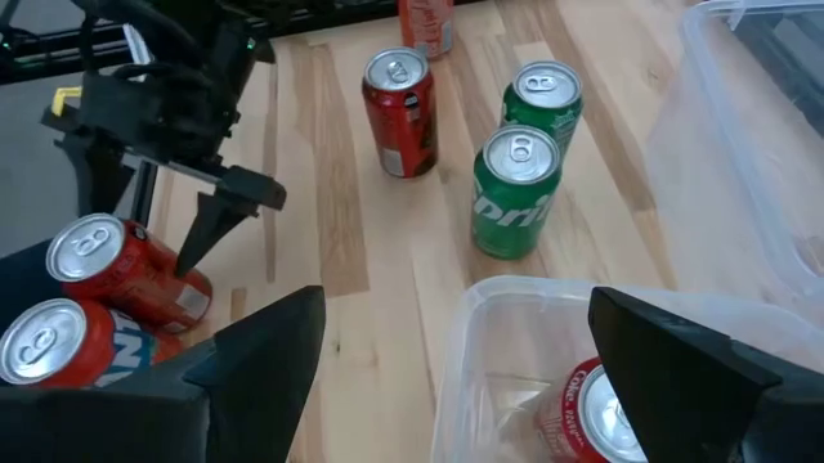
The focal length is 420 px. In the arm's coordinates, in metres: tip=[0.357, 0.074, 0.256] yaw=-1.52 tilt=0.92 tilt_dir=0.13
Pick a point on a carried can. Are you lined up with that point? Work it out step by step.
Carried can: at (582, 423)
Going straight down, the gripper lands at: (462, 391)
Error right in the picture: about 0.059 m
Error up in the picture: about -0.014 m
Picture right, in the arm's axes = (cos(yaw), sin(yaw)) = (cos(-1.52), sin(-1.52)) = (0.051, -0.999)
Picture up, in the arm's axes = (-sin(yaw), cos(yaw)) = (0.999, 0.051)
Move = error right * picture right + error up * picture up = 0.059 * (0.051, -0.999) + (-0.014) * (0.999, 0.051) = (-0.011, -0.060) m
Target = tip + move = (0.357, 0.074) + (-0.011, -0.060) = (0.346, 0.014) m
Distance to move = sqrt((-0.011)^2 + (-0.060)^2) = 0.061 m
Lined up (within 0.02 m)? 0.061 >= 0.02, so no
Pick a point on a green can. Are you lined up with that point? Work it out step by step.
Green can: at (519, 156)
Going straight down, the gripper lands at: (462, 391)
Error right in the picture: about 0.050 m
Error up in the picture: about 0.166 m
Picture right, in the arm's axes = (cos(yaw), sin(yaw)) = (cos(-1.52), sin(-1.52)) = (0.051, -0.999)
Picture up, in the arm's axes = (-sin(yaw), cos(yaw)) = (0.999, 0.051)
Move = error right * picture right + error up * picture up = 0.050 * (0.051, -0.999) + 0.166 * (0.999, 0.051) = (0.168, -0.041) m
Target = tip + move = (0.357, 0.074) + (0.168, -0.041) = (0.525, 0.033) m
Distance to move = sqrt(0.168^2 + (-0.041)^2) = 0.173 m
Lined up (within 0.02 m)? 0.173 >= 0.02, so no
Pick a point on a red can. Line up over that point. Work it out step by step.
Red can: at (399, 82)
Going straight down, the gripper lands at: (462, 391)
Error right in the picture: about -0.038 m
Error up in the picture: about 0.247 m
Picture right, in the arm's axes = (cos(yaw), sin(yaw)) = (cos(-1.52), sin(-1.52)) = (0.051, -0.999)
Picture up, in the arm's axes = (-sin(yaw), cos(yaw)) = (0.999, 0.051)
Move = error right * picture right + error up * picture up = -0.038 * (0.051, -0.999) + 0.247 * (0.999, 0.051) = (0.245, 0.051) m
Target = tip + move = (0.357, 0.074) + (0.245, 0.051) = (0.602, 0.125) m
Distance to move = sqrt(0.245^2 + 0.051^2) = 0.250 m
Lined up before the move (within 0.02 m)? 0.250 >= 0.02, so no
